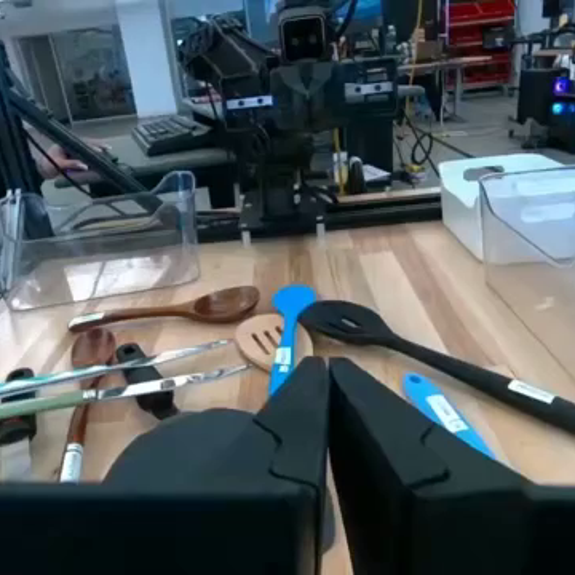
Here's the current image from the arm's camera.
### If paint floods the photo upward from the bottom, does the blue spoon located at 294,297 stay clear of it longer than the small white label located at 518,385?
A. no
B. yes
B

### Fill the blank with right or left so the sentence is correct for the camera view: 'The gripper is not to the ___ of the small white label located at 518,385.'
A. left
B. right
B

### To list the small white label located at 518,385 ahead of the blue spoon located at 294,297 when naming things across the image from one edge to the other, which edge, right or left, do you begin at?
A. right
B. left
A

